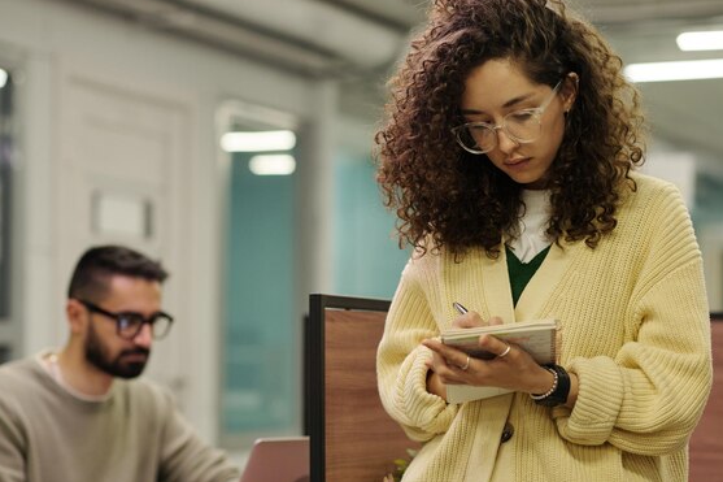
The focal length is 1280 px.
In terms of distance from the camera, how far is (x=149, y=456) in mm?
3432

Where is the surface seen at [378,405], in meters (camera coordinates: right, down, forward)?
(0.03, 0.30, 2.33)

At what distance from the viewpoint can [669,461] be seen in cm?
168

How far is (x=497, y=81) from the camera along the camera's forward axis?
1.66 m

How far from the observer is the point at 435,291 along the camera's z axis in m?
1.78

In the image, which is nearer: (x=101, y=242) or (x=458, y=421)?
(x=458, y=421)

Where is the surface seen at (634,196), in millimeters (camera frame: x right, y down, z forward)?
(359, -58, 1691)

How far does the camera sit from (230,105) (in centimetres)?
691

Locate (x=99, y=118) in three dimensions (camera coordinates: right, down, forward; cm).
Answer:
(-120, -56, 585)

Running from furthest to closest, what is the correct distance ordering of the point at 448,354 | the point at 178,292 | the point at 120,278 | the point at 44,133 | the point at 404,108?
1. the point at 178,292
2. the point at 44,133
3. the point at 120,278
4. the point at 404,108
5. the point at 448,354

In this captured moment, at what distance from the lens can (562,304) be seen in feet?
5.38

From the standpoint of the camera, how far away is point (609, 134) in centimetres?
171

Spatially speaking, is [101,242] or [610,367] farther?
[101,242]

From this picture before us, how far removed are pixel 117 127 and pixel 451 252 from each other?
4.44m

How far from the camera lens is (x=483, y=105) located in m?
1.67

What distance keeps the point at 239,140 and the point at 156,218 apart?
39.0 inches

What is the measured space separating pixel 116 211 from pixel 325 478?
4.06 metres

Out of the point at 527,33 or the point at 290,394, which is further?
the point at 290,394

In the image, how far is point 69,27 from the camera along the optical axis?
5637 mm

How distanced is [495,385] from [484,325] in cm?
7

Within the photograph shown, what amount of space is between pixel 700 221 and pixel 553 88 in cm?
1070

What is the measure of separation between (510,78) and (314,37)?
15.4 feet

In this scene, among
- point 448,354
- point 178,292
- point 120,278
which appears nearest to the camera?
point 448,354
